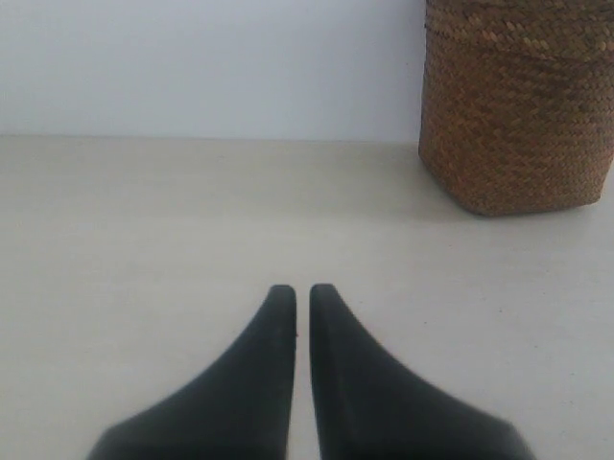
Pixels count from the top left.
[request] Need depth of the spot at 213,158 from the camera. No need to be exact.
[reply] Somewhere near 631 millimetres.
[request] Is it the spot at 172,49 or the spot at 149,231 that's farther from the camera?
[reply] The farther one is the spot at 172,49.
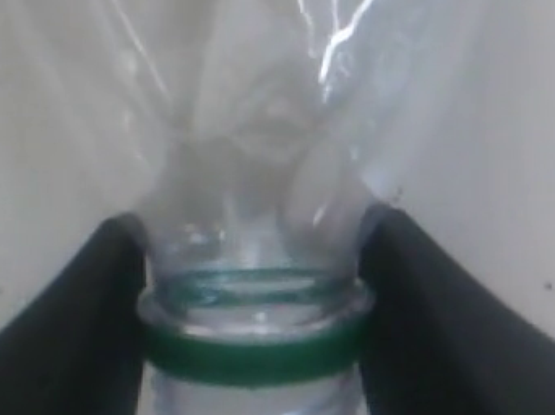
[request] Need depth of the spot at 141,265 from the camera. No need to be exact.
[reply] Somewhere near 122 millimetres.
